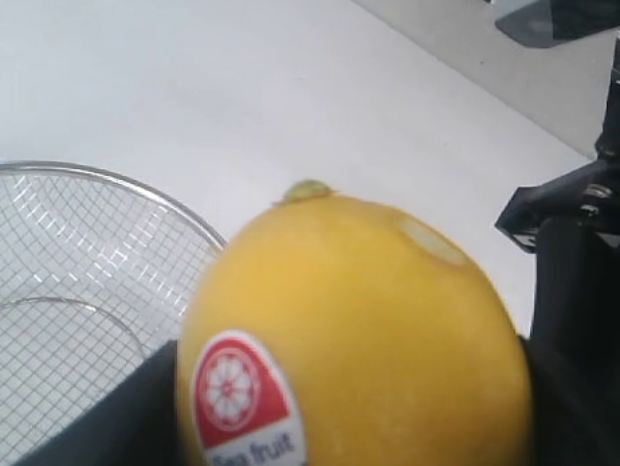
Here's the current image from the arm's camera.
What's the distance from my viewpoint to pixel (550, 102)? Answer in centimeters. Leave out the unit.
75.6
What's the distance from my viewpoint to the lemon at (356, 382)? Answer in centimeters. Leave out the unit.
8.2
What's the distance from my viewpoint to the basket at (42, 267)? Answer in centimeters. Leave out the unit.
36.2
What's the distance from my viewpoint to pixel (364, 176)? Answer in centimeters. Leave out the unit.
53.5
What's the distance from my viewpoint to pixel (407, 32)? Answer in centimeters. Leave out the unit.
71.8
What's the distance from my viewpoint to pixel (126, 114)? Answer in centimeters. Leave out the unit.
47.1
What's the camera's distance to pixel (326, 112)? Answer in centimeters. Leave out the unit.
56.3
